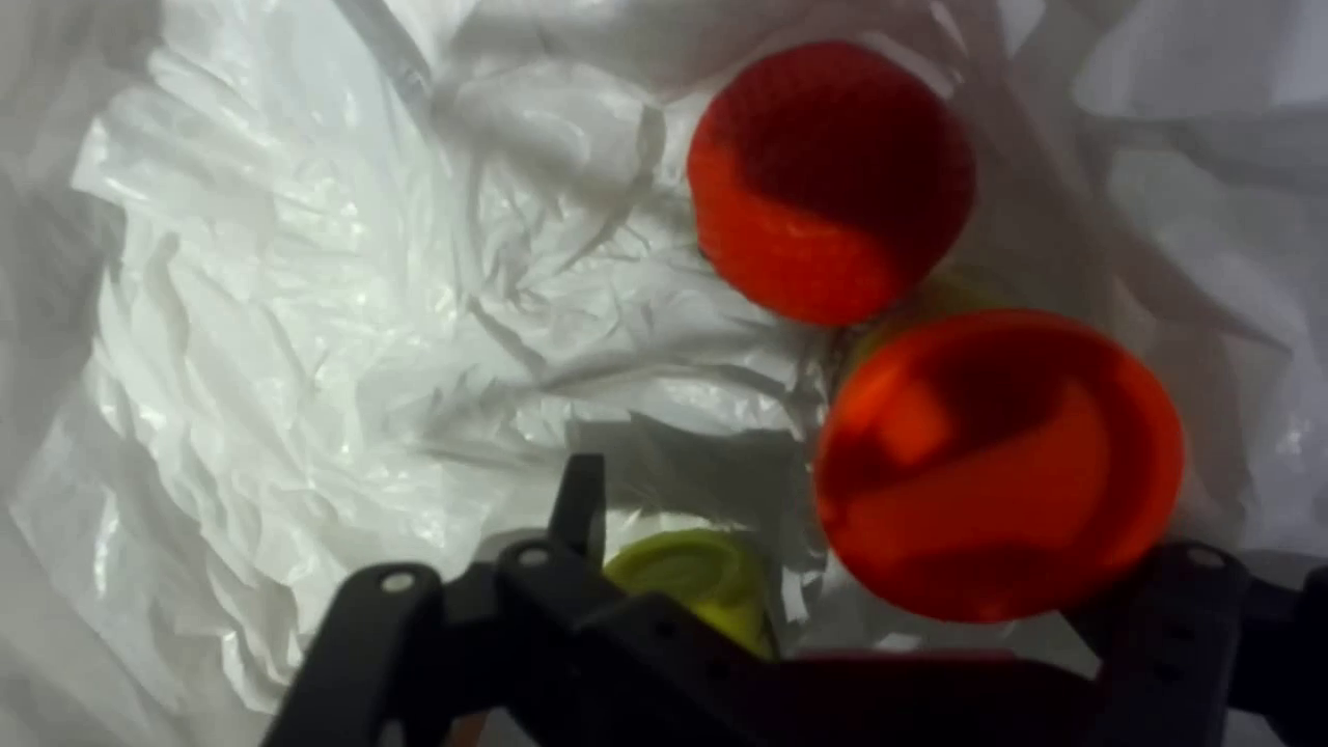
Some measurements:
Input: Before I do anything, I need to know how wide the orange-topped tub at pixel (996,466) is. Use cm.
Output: 5.2 centimeters
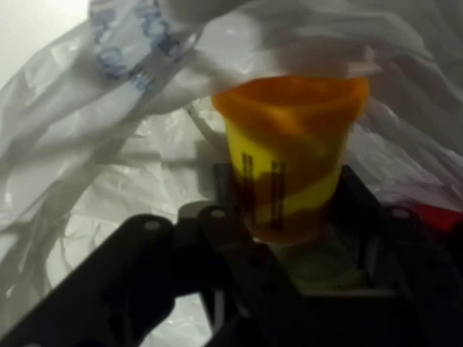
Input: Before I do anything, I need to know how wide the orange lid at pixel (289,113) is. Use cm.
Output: 1.8 centimeters
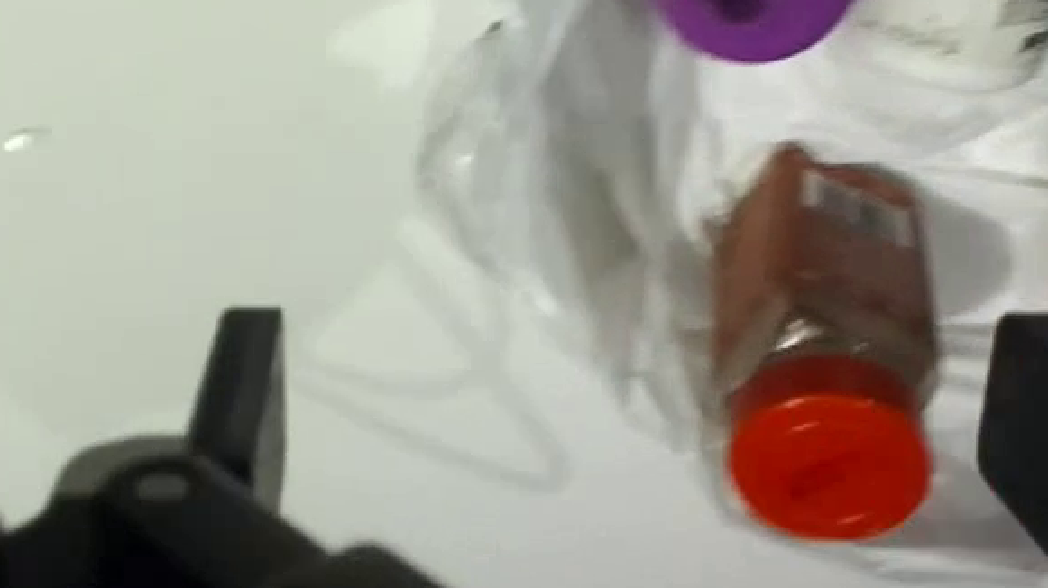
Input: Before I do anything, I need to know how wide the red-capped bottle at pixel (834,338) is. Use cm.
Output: 5.3 centimeters
